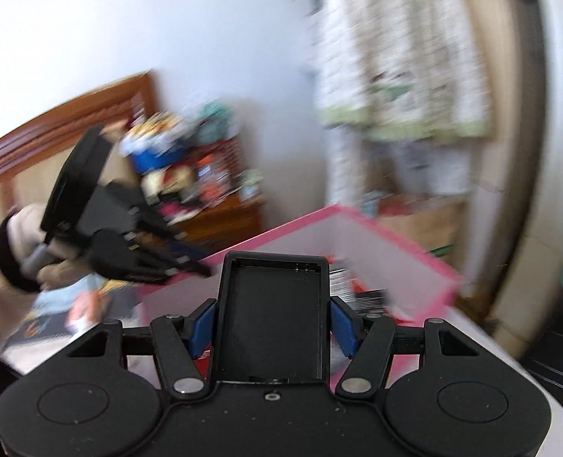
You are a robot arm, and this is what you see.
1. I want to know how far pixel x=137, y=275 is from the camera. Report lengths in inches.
The depth is 9.1 inches.
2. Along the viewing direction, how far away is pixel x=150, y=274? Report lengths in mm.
Looks like 241 millimetres.
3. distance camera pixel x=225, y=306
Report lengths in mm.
That's 115 millimetres.
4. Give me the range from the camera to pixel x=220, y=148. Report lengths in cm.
Somewhere near 113.1 centimetres.
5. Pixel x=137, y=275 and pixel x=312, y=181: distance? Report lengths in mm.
I get 1327 millimetres.
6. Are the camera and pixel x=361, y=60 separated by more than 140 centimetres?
no
